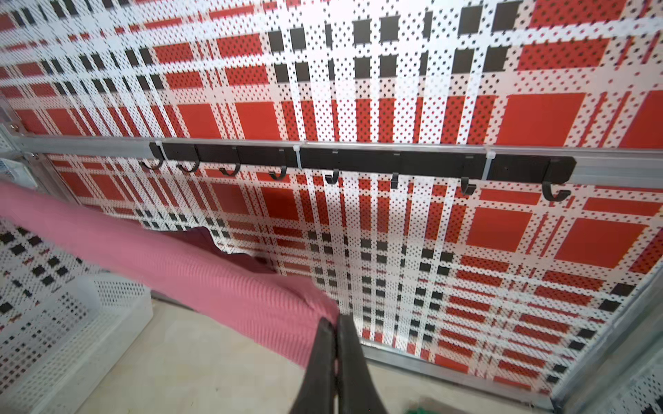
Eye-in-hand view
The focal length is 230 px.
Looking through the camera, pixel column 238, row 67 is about 32.7 cm away.
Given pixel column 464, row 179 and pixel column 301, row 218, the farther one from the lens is pixel column 301, row 218.
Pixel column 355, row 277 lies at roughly 50.4 cm from the camera.
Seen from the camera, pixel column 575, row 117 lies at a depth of 25.0 cm.
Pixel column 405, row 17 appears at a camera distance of 24.8 cm.
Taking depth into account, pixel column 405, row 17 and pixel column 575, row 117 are 21.0 cm apart.
